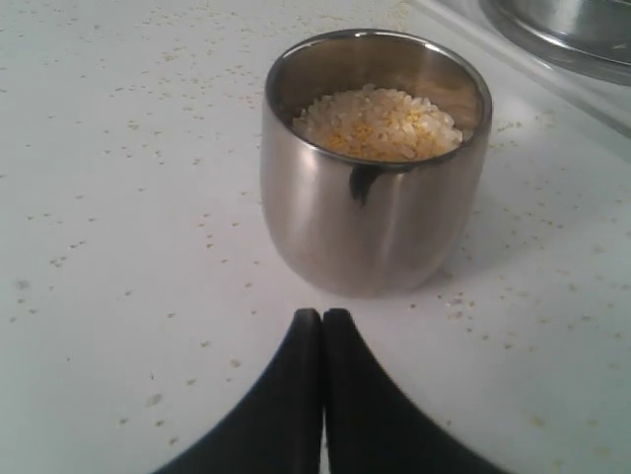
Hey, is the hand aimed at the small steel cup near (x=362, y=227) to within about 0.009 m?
No
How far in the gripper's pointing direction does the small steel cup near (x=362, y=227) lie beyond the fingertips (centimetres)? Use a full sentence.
The small steel cup near (x=362, y=227) lies ahead of the gripper tips, along the gripper axis, by 3.6 cm.
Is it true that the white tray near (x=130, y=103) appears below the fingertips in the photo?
No.
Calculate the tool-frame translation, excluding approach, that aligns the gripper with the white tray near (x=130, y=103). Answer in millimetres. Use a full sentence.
To line the gripper up with the white tray near (x=130, y=103) in its own frame, it should move 99 mm left and 37 mm up.
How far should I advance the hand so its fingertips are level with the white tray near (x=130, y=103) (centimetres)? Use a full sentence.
The gripper's remaining advance to be level with the white tray near (x=130, y=103) is 16.1 cm.
